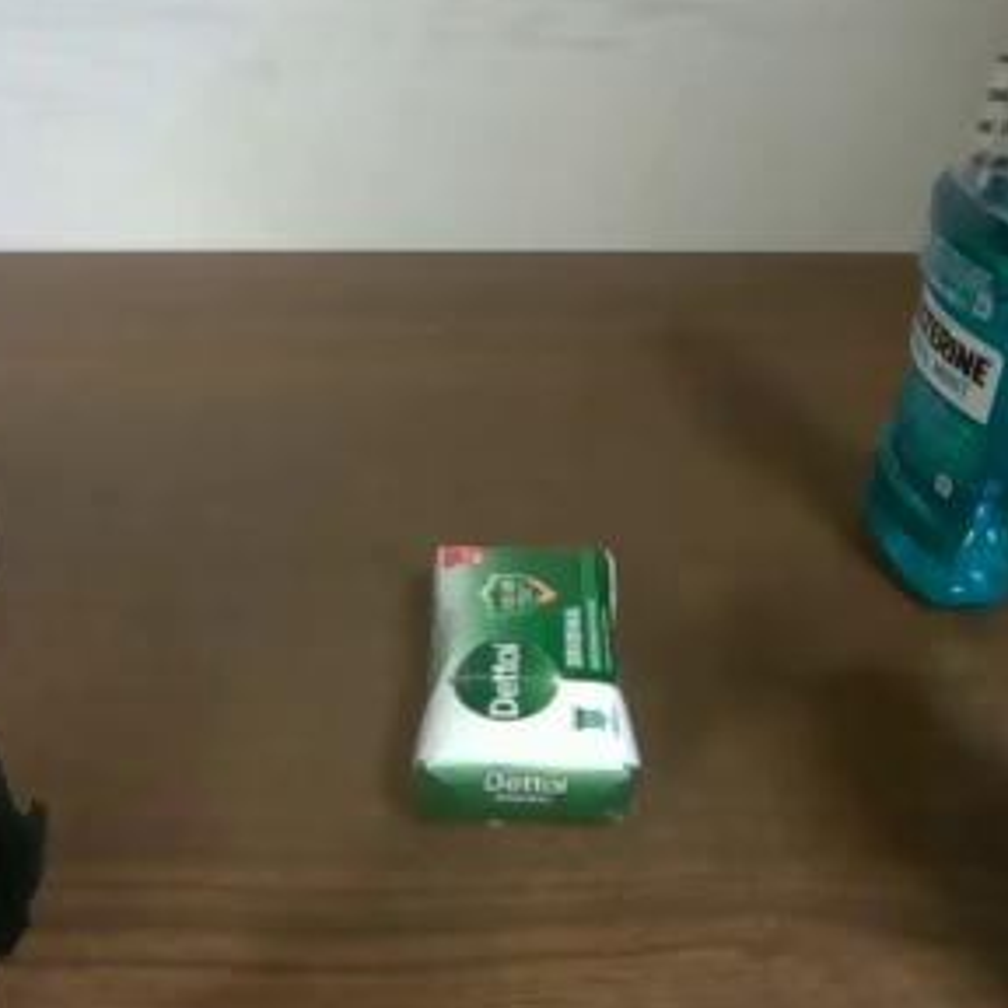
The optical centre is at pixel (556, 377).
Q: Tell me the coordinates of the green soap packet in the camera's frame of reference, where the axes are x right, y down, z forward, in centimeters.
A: (-0.8, 9.6, 28.4)
